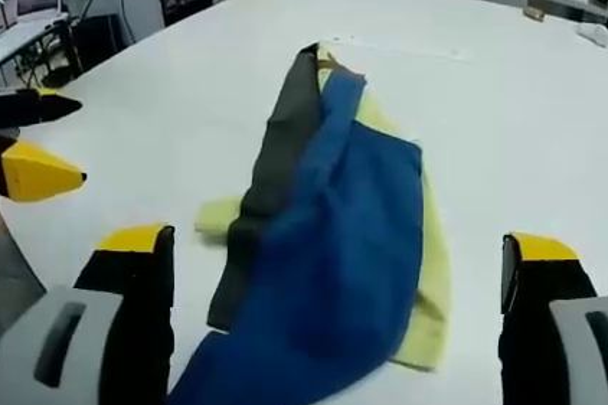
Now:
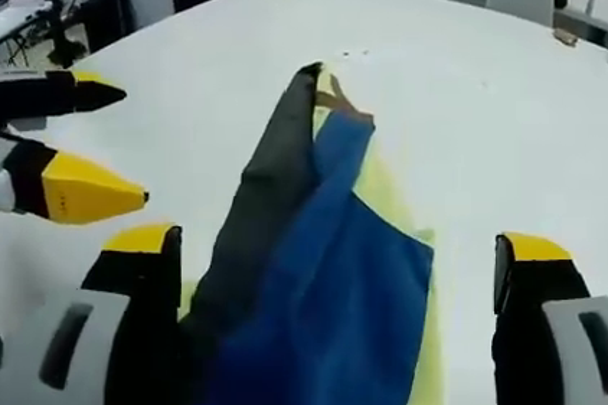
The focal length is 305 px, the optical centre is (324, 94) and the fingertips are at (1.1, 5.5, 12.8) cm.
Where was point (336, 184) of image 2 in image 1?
[341, 116]
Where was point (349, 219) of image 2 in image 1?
[354, 136]
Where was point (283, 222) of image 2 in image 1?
[303, 146]
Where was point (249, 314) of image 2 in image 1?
[285, 208]
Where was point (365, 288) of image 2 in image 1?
[373, 176]
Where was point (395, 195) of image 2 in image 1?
[387, 119]
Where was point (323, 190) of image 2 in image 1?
[331, 119]
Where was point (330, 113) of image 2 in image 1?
[331, 72]
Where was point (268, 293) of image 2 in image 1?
[300, 189]
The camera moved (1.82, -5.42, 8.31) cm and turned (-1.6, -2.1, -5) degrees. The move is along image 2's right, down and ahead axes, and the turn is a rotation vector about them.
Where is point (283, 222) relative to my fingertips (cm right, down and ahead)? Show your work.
In image 1: (303, 146)
Lens distortion: too large to triangulate
Depth ≈ 21.0 cm
Right of the camera ≈ -3.0 cm
Down from the camera ≈ 9.5 cm
Offset = (right, down, depth) − fingertips = (-3.0, 9.5, 21.0) − (1.1, 5.5, 12.8) = (-4.1, 4.0, 8.2) cm
Is that point where the fingertips would close? no
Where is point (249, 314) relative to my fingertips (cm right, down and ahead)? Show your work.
In image 1: (285, 208)
Lens distortion: too large to triangulate
Depth ≈ 14.6 cm
Right of the camera ≈ -4.5 cm
Down from the camera ≈ 13.4 cm
Offset = (right, down, depth) − fingertips = (-4.5, 13.4, 14.6) − (1.1, 5.5, 12.8) = (-5.6, 7.9, 1.8) cm
Is that point where the fingertips would close? no
